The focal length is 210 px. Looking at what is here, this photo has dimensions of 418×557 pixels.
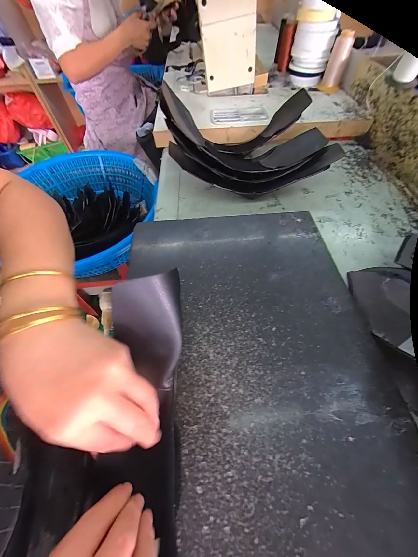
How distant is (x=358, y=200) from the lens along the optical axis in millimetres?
426

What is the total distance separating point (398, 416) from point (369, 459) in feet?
0.171

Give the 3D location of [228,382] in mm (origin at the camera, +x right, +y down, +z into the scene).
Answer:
(21, 110, 224)

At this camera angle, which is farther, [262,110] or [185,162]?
[262,110]

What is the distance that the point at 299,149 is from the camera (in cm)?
42.2

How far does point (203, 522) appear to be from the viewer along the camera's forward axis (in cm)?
17.0

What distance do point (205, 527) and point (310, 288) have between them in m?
0.259

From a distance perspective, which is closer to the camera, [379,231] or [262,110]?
[379,231]

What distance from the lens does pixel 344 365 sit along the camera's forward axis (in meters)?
0.231

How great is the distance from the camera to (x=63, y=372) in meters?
0.141

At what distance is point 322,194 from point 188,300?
37.1 centimetres

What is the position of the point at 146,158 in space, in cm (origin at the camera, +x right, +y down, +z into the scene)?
(-28.6, -54.5, 96.1)

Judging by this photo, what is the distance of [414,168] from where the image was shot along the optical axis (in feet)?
1.413

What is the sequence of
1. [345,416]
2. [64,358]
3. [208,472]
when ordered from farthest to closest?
[345,416], [208,472], [64,358]

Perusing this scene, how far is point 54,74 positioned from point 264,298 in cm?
197.5

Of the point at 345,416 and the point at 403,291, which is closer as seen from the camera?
the point at 345,416

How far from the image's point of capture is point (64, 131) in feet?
5.348

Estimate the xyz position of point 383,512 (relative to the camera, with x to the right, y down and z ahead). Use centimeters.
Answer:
(14.1, 19.0, 17.1)

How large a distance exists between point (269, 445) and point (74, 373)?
180 mm

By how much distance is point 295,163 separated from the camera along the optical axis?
16.47 inches

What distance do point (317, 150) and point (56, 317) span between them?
502mm

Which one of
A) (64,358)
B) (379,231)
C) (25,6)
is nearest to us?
(64,358)

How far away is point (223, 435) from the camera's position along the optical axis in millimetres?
200
